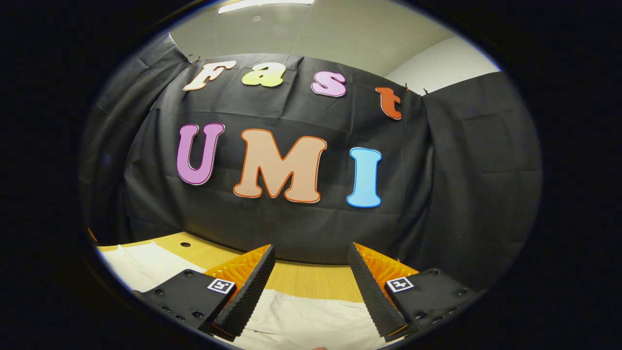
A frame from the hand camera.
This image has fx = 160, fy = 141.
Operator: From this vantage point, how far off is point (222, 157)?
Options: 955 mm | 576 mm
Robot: 576 mm
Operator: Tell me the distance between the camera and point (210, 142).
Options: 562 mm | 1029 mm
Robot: 562 mm
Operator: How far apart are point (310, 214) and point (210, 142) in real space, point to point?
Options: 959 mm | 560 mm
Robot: 560 mm
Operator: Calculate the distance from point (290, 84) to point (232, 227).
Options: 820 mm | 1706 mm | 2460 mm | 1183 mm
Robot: 820 mm
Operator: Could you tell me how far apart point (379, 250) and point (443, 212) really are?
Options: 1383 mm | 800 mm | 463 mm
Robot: 463 mm
